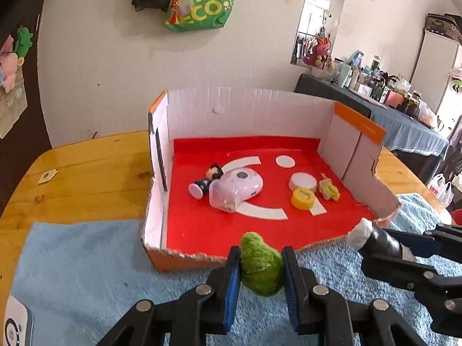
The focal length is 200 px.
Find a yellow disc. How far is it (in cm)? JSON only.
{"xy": [303, 199], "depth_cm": 24.5}
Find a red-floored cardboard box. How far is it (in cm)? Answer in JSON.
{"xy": [202, 232], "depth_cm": 20.0}
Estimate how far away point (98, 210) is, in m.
0.201
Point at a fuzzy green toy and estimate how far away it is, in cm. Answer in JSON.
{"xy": [261, 269], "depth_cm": 10.0}
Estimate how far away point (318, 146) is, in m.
0.360
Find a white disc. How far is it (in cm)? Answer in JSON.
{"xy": [303, 182], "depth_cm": 27.6}
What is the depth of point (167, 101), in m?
0.237
